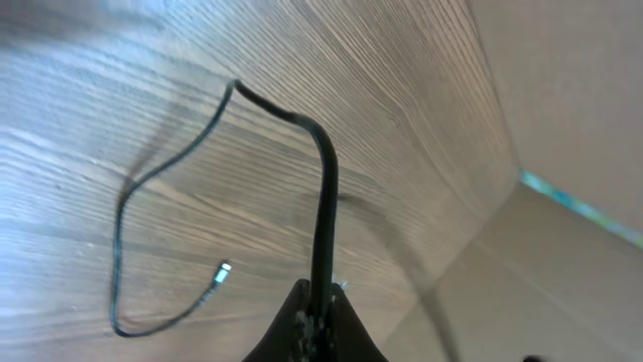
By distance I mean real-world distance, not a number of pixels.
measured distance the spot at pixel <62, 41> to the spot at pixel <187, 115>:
97mm.
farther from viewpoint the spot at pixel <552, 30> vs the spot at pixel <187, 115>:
The spot at pixel <552, 30>.
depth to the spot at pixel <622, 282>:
748mm.
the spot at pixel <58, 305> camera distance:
314mm.
